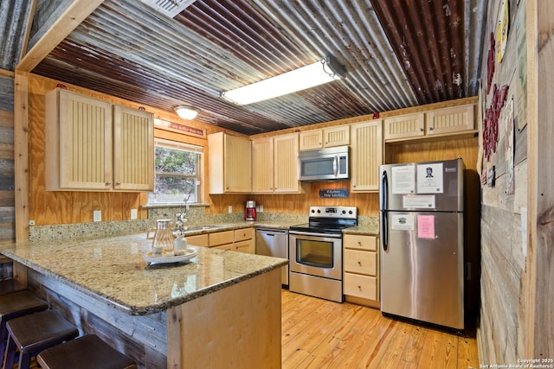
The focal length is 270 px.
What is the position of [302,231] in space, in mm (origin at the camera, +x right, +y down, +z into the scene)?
(340, 622, 3578)

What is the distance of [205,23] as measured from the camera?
69.1 inches

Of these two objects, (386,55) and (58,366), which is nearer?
(58,366)

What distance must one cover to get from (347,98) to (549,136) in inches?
104

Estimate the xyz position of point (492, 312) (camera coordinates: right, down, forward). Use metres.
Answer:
(1.07, 0.63, 1.33)

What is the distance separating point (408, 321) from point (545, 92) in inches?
115

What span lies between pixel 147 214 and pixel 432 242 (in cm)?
318

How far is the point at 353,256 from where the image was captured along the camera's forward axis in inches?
127

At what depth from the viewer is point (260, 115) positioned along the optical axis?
3682 mm

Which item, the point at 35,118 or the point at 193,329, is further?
the point at 35,118

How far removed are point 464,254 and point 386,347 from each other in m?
1.21

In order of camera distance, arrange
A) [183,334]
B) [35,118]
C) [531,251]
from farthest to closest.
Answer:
[35,118] > [183,334] > [531,251]

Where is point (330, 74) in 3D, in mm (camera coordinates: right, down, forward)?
(455, -939, 2297)

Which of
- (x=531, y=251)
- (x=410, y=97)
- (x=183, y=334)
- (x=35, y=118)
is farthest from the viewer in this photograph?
(x=410, y=97)

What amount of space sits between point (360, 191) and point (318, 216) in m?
0.81

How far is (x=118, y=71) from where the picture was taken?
94.3 inches

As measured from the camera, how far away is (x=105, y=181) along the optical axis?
2619 mm

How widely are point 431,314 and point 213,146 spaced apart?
343 cm

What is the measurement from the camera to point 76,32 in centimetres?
183

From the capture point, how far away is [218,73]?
244 centimetres

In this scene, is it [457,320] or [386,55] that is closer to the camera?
[386,55]

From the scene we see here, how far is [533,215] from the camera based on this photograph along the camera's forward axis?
57 cm

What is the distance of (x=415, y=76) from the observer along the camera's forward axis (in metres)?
2.50
